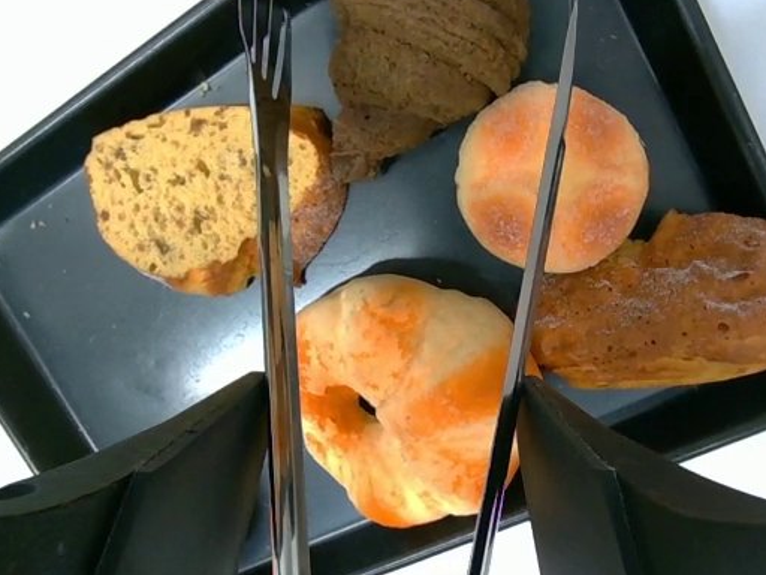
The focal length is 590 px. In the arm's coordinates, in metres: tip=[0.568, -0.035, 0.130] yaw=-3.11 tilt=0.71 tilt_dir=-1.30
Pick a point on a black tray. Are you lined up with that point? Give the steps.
Black tray: pixel (83, 352)
Spot straight below the gripper: (436, 331)
Error right in the image: about -0.185 m
Error up in the image: about -0.028 m
Image right, in the arm's axes = (cos(yaw), sin(yaw)) = (cos(-3.11), sin(-3.11)) = (-1.000, -0.032)
Image up, in the arm's axes = (-sin(yaw), cos(yaw)) = (0.032, -1.000)
Move = error right * image right + error up * image up = -0.185 * (-1.000, -0.032) + (-0.028) * (0.032, -1.000) = (0.184, 0.034) m
New position = tip + move = (0.568, -0.035) + (0.184, 0.034) = (0.752, -0.001) m
Length of the move = sqrt(0.184^2 + 0.034^2) = 0.187 m
Lined up (within 0.02 m)? 0.187 >= 0.02, so no
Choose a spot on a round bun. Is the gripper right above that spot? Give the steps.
Round bun: pixel (403, 345)
Spot straight below the gripper: (436, 331)
Error right in the image: about -0.012 m
Error up in the image: about -0.006 m
Image right, in the arm's axes = (cos(yaw), sin(yaw)) = (cos(-3.11), sin(-3.11)) = (-1.000, -0.032)
Image up, in the arm's axes = (-sin(yaw), cos(yaw)) = (0.032, -1.000)
Move = error right * image right + error up * image up = -0.012 * (-1.000, -0.032) + (-0.006) * (0.032, -1.000) = (0.012, 0.006) m
New position = tip + move = (0.568, -0.035) + (0.012, 0.006) = (0.580, -0.029) m
Length of the move = sqrt(0.012^2 + 0.006^2) = 0.013 m
Lined up (within 0.02 m)? 0.013 < 0.02, so yes
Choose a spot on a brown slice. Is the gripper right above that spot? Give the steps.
Brown slice: pixel (169, 174)
Spot straight below the gripper: (436, 331)
Error right in the image: about -0.111 m
Error up in the image: about 0.058 m
Image right, in the arm's axes = (cos(yaw), sin(yaw)) = (cos(-3.11), sin(-3.11)) = (-1.000, -0.032)
Image up, in the arm's axes = (-sin(yaw), cos(yaw)) = (0.032, -1.000)
Move = error right * image right + error up * image up = -0.111 * (-1.000, -0.032) + 0.058 * (0.032, -1.000) = (0.113, -0.054) m
New position = tip + move = (0.568, -0.035) + (0.113, -0.054) = (0.681, -0.089) m
Length of the move = sqrt(0.113^2 + (-0.054)^2) = 0.125 m
Lined up (within 0.02 m)? 0.125 >= 0.02, so no
